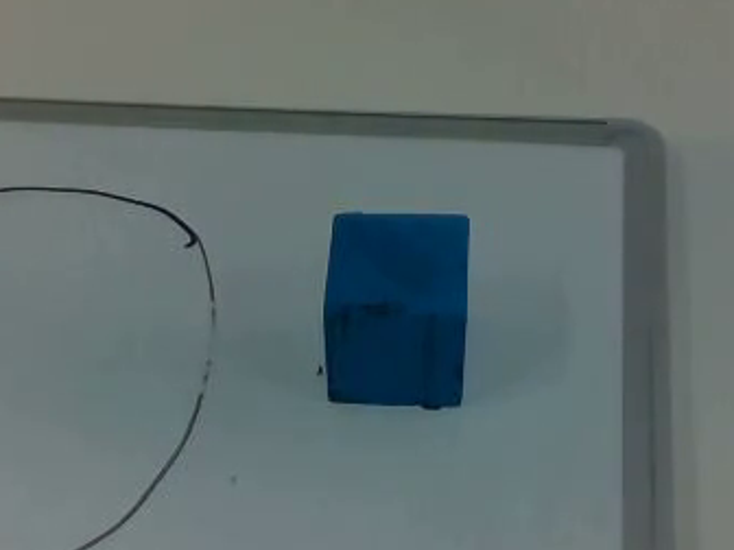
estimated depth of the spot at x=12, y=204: 22.1 inches
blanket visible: no
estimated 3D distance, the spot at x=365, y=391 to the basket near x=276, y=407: not in view
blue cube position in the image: x=394, y=308
